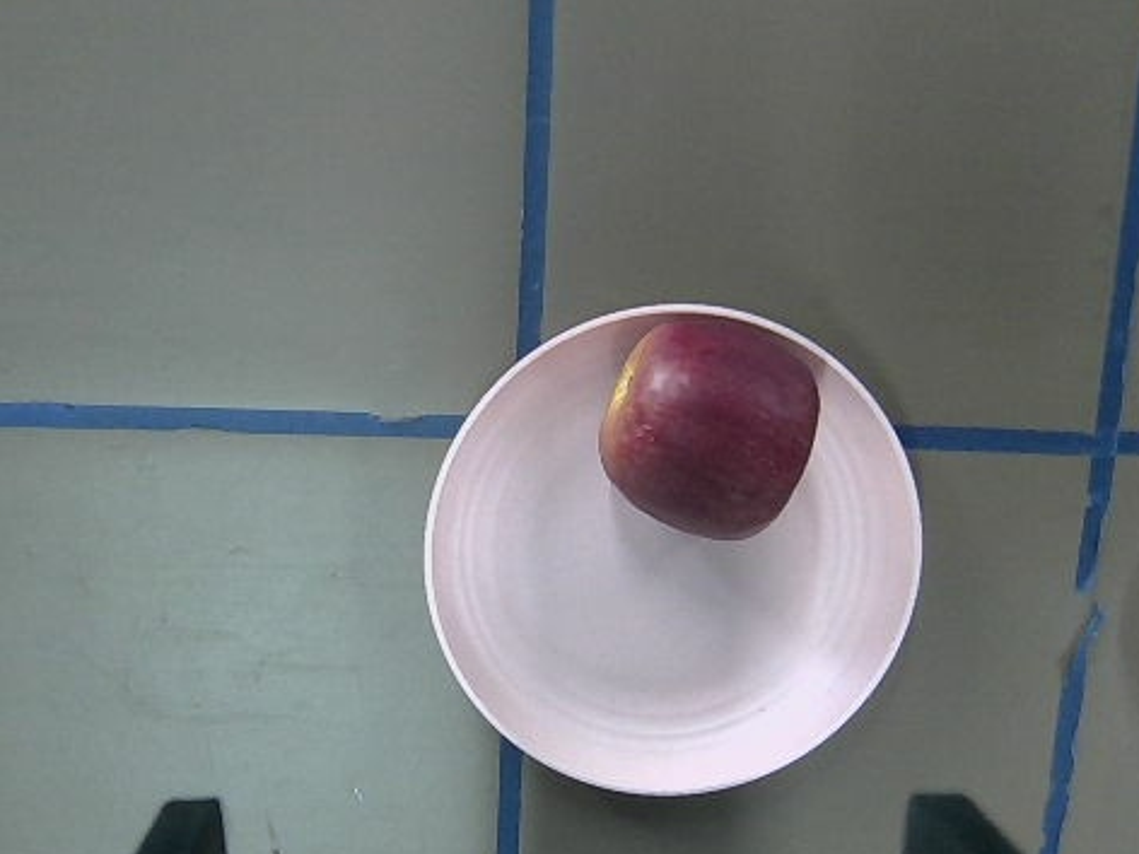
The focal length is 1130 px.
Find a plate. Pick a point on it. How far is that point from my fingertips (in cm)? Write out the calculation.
Where the fingertips would meet: pixel (561, 826), depth ≈ 15.9 cm
Plate: pixel (650, 659), depth ≈ 47.8 cm
Ahead = object depth − fingertip depth = 47.8 − 15.9 = 31.9 cm
Right of the fingertips ≈ 6.0 cm
Down from the fingertips ≈ 0.7 cm
Straight-line distance = √(ahead² + right² + down²) = √(31.9² + 6.0² + 0.7²) = 32.5 cm
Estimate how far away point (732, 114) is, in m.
0.446
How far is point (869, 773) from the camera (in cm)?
49.4
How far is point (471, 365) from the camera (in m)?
0.464
